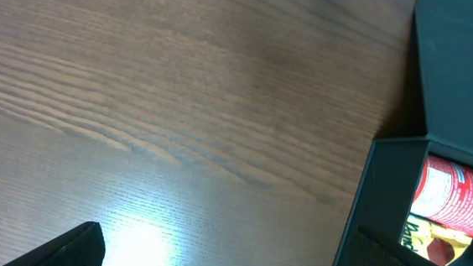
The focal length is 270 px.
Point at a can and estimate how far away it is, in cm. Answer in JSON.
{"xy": [452, 198], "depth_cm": 24.5}
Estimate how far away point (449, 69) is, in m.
0.279
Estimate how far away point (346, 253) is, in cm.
30.1
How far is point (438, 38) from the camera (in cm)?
29.8
